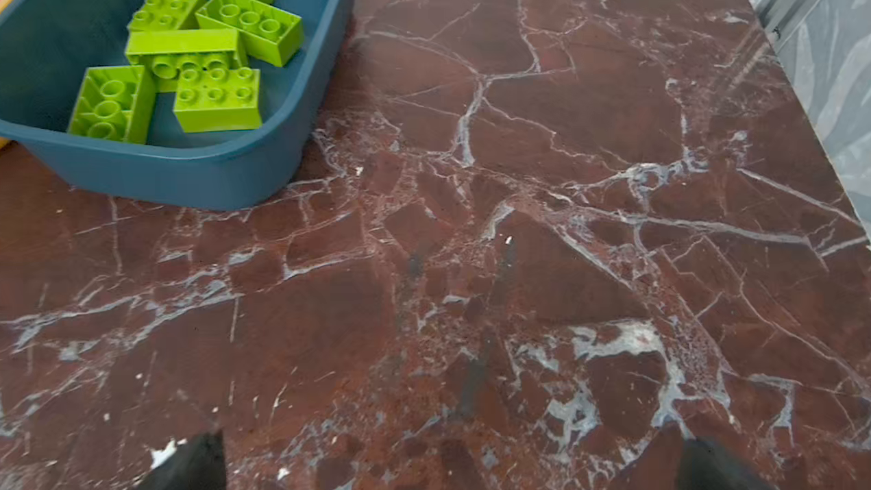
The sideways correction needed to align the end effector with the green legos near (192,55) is 158 millimeters left.
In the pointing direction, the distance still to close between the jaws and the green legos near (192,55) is 242 millimeters.
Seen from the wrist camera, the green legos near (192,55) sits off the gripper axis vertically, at 28 millimeters up.
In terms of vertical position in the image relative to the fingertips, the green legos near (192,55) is further up.
